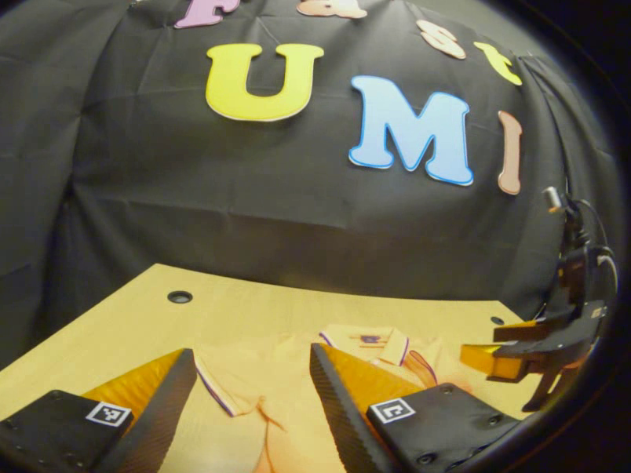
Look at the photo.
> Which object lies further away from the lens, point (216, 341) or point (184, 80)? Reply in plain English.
Of point (216, 341) and point (184, 80), the more remote from the camera is point (184, 80).
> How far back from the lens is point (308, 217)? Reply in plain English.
Judging by eye, point (308, 217) is 66.2cm from the camera.
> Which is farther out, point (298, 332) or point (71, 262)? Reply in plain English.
Comparing point (71, 262) and point (298, 332), the more distant object is point (71, 262).
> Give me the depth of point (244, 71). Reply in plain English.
The depth of point (244, 71) is 58.7cm.
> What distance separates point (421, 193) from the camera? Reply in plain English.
Point (421, 193) has a depth from the camera of 66.4cm.
